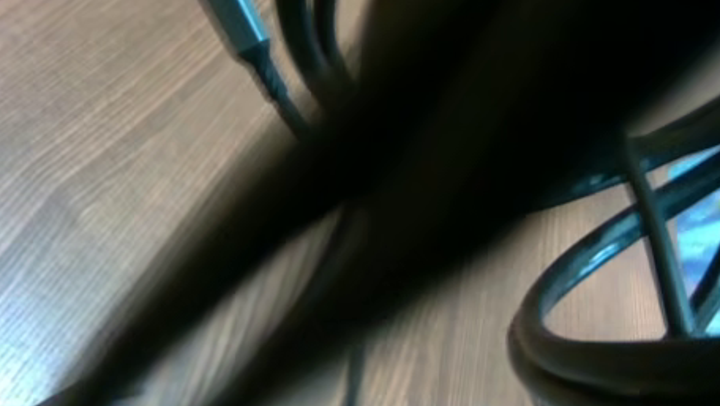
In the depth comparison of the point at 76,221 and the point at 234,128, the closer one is the point at 76,221.
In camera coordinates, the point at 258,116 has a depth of 16.6 inches.
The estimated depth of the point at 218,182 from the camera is 14.5 inches.
